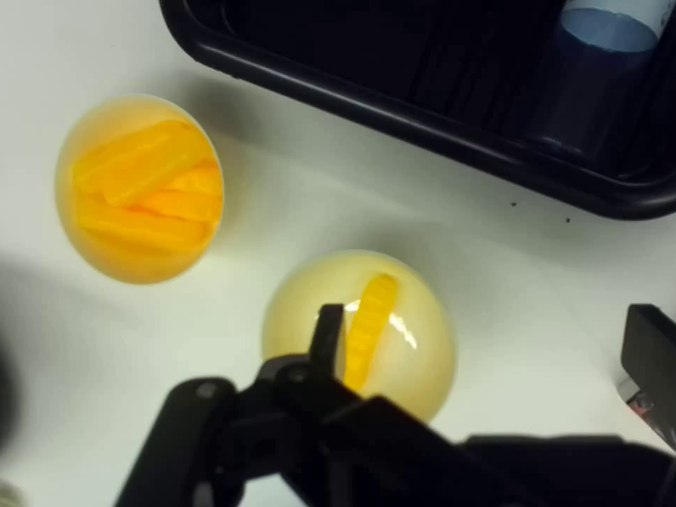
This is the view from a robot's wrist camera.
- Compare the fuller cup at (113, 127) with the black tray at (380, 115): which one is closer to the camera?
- the black tray
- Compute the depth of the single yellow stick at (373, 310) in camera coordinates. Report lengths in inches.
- roughly 8.6 in
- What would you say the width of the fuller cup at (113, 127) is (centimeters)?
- roughly 7.6 cm
